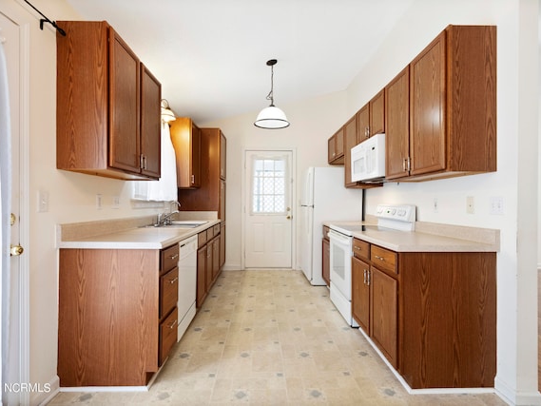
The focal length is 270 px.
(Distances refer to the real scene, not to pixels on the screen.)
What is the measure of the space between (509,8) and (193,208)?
376 cm

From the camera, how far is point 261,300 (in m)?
3.26

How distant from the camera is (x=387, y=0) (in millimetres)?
2536

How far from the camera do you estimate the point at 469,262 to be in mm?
1671

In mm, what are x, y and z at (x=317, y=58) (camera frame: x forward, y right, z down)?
(3326, 564, -1747)

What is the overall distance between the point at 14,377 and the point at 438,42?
3073 millimetres

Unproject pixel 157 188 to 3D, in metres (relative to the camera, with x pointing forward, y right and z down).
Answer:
(3.06, -1.26, -0.16)

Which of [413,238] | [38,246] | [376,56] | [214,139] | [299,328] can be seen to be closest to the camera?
[38,246]

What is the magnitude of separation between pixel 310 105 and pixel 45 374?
457cm

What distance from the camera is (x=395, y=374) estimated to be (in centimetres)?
184

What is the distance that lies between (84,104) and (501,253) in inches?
105

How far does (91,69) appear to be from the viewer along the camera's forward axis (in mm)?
1663

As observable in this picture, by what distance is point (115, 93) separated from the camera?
1715mm

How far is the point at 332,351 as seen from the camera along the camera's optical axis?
7.05 feet

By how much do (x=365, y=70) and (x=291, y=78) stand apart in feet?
3.43

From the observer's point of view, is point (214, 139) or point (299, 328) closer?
point (299, 328)

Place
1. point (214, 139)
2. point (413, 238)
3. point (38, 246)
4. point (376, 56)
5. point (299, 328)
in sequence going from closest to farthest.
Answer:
point (38, 246) → point (413, 238) → point (299, 328) → point (376, 56) → point (214, 139)

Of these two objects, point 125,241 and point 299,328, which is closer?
point 125,241

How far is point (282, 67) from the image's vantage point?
3.33 m

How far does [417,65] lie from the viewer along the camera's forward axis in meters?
1.97

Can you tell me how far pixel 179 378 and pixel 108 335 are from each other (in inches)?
21.2

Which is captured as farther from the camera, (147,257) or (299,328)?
(299,328)

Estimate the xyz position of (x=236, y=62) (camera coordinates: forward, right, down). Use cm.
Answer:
(299, -37, -153)
